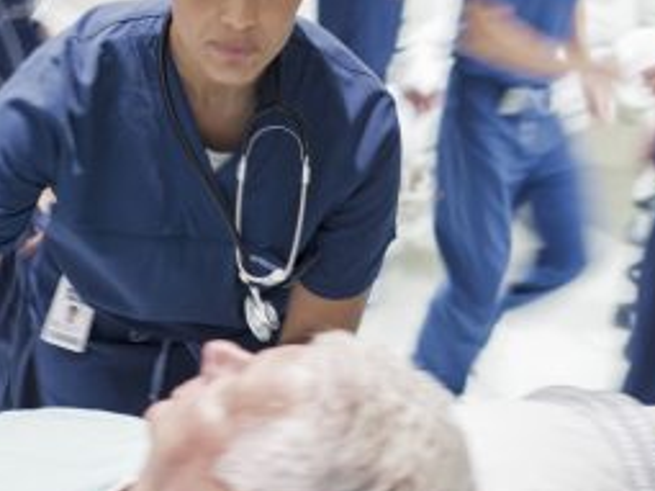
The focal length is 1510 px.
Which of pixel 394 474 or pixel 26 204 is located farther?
pixel 26 204

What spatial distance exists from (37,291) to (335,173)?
0.43 meters

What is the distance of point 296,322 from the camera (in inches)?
66.1

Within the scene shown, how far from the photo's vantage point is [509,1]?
109 inches

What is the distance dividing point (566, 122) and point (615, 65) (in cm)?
14

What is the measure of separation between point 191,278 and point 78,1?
53 cm

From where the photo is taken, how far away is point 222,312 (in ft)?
5.53

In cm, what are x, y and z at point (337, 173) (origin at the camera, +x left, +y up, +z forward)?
(-1, 8, 161)

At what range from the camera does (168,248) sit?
5.40ft

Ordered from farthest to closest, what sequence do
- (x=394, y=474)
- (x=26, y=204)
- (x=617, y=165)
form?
(x=617, y=165), (x=26, y=204), (x=394, y=474)

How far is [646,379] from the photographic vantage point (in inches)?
103

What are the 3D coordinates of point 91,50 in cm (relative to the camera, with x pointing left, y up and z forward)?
(24, 20, 157)

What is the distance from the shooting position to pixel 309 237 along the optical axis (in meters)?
1.64

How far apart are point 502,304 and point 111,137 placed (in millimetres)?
1426

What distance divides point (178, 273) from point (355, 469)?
476 millimetres

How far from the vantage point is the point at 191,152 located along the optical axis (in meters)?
1.58

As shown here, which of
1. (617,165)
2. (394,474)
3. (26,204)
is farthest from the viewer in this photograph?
(617,165)

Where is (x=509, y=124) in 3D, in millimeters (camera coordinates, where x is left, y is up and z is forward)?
(-344, 228, 2833)

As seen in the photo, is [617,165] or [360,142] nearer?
[360,142]

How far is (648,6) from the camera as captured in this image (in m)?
2.80

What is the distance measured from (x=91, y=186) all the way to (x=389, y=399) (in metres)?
0.49

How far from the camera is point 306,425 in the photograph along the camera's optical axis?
1261 mm
